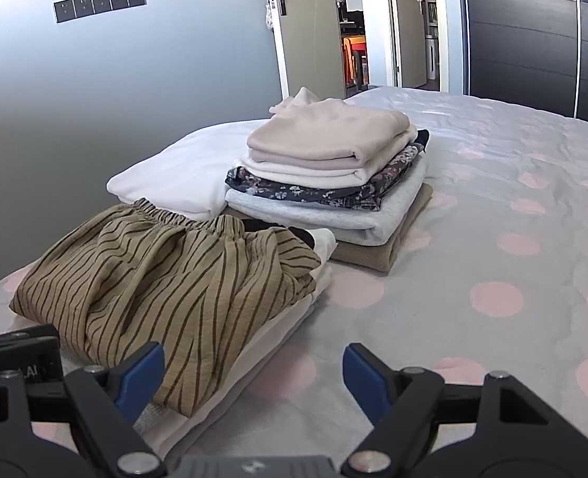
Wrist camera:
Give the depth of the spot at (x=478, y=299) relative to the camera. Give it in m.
0.445 metres
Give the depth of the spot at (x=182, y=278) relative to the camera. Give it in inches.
12.2 inches
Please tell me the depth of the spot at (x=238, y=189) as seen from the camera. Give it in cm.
54.0 centimetres
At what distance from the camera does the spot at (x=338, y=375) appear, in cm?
37.4 centimetres
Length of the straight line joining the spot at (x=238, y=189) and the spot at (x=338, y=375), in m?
0.290 metres
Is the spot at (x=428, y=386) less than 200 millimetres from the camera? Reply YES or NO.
YES
